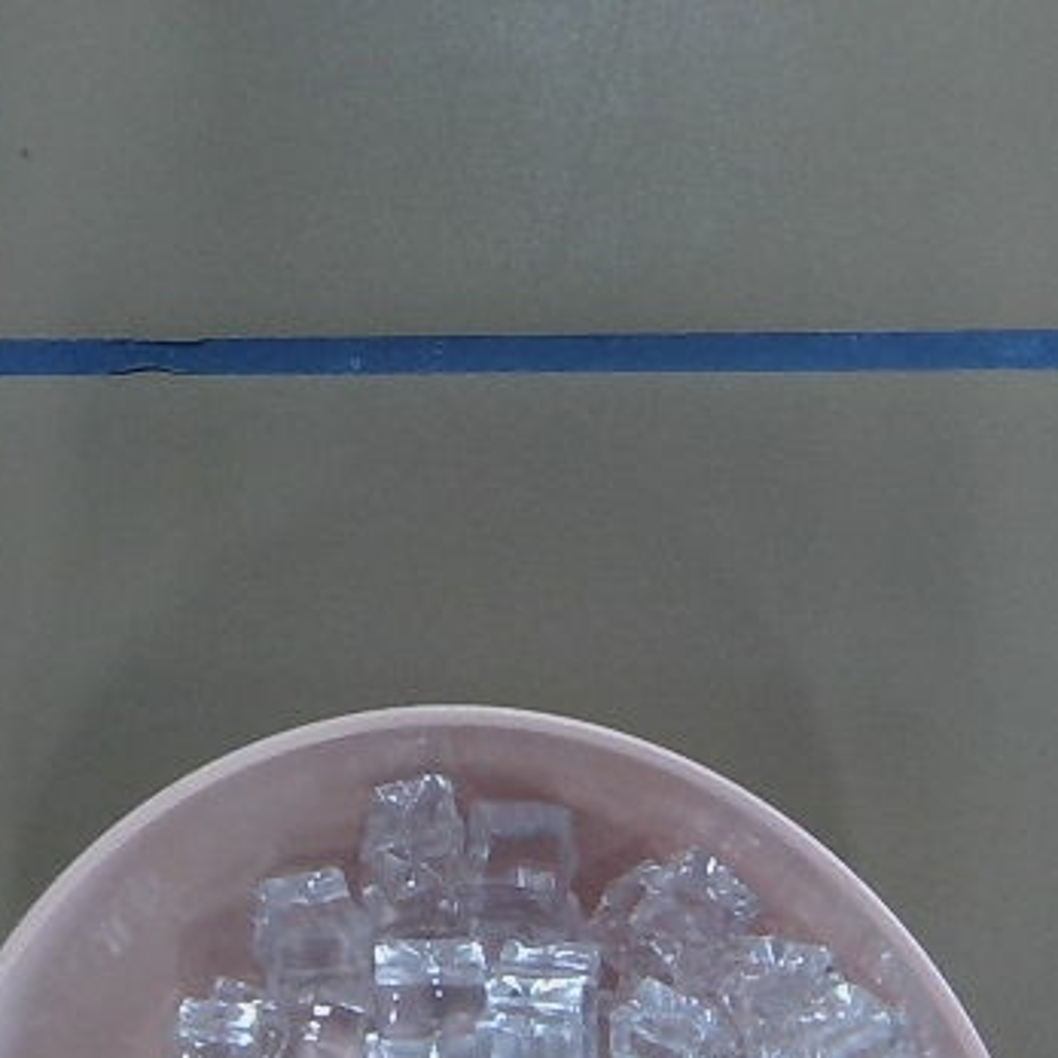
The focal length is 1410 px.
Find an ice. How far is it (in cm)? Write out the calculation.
Location: (431, 980)
Endpoints: (376, 987), (483, 987)
Apparent size = 483 - 376 = 107 px
True size: about 2.3 cm
Distance from the camera = focal length * true size / apparent size = 1410 * 2.3 / 107 = 30.3 cm
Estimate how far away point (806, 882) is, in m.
0.26
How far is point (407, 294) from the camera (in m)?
0.38
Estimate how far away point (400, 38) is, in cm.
38.7
